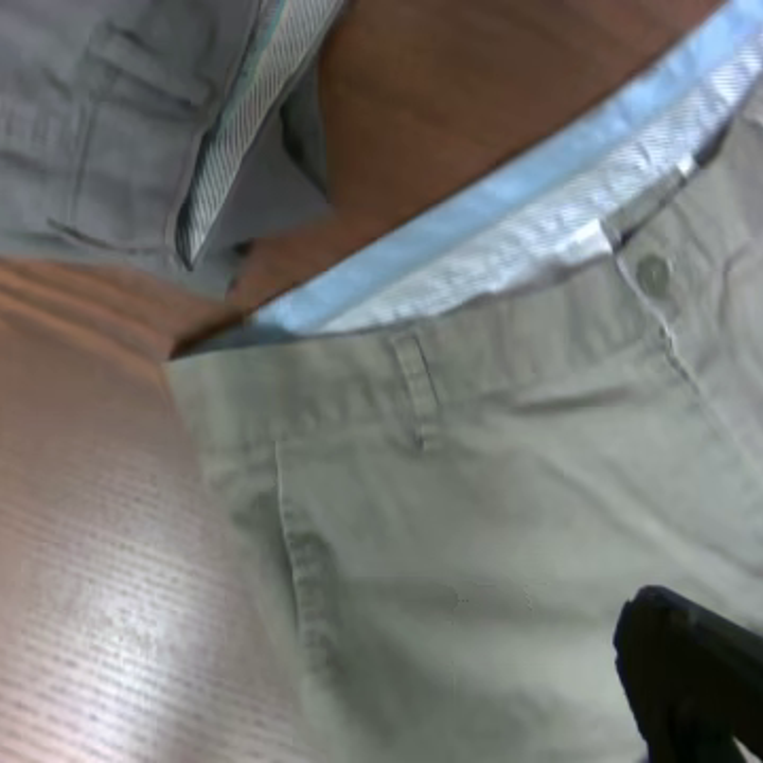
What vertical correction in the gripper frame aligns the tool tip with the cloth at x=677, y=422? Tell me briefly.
You'd move 77 mm down.
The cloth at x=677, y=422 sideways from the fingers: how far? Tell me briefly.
My estimate is 168 mm to the right.
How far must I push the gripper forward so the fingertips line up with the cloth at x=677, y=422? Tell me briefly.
194 mm from the fingertips.
